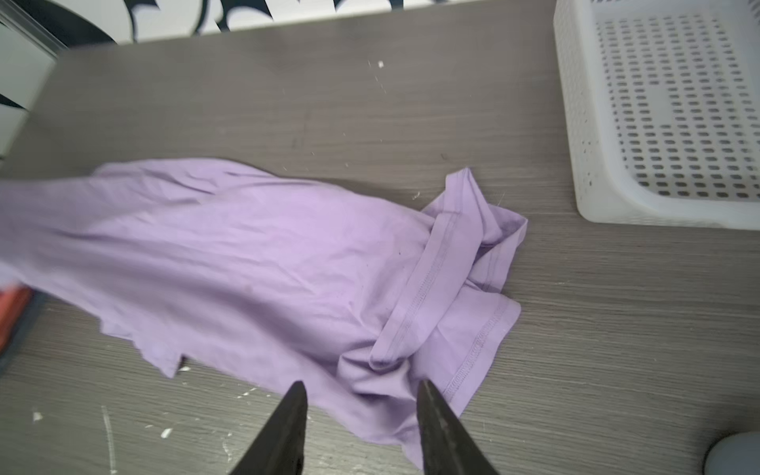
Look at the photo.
Prompt: Determine whether the lavender shirt at (x=281, y=279) is positioned to the right of the gripper in the frame.
[A] Yes
[B] No
Response: [B] No

Prompt: Give the depth of the lavender shirt at (x=281, y=279) relative to the camera.
[A] 13 inches
[B] 21 inches
Response: [A] 13 inches

